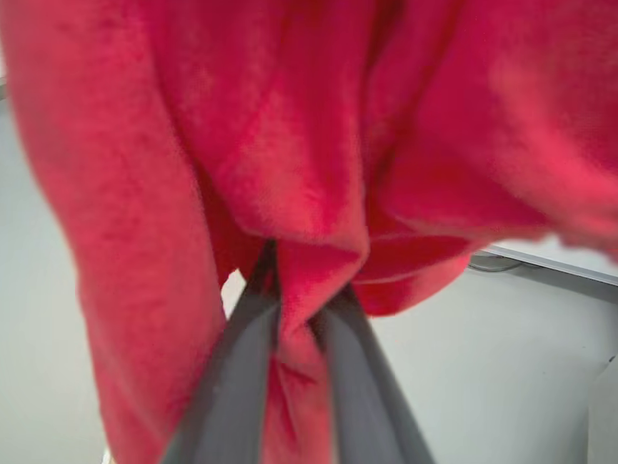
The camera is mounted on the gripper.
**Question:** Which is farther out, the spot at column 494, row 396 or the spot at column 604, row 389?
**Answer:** the spot at column 494, row 396

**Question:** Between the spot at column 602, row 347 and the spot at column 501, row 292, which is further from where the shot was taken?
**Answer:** the spot at column 501, row 292

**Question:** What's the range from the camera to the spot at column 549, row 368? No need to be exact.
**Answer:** ~610 millimeters

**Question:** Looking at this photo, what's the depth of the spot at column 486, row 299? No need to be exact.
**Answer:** ~732 millimeters

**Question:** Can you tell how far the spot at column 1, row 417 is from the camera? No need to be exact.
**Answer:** ~573 millimeters

